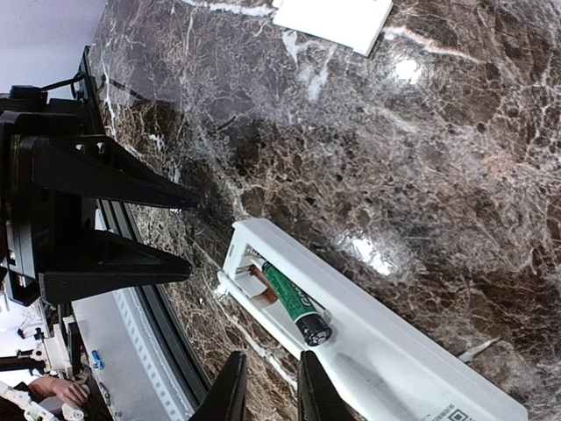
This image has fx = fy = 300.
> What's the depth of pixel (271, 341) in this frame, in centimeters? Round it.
It's 15 centimeters away.
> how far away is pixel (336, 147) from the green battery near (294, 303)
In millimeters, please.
About 64 millimeters apart.
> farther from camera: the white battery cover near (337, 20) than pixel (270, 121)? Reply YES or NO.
NO
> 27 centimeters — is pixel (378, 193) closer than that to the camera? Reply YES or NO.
YES
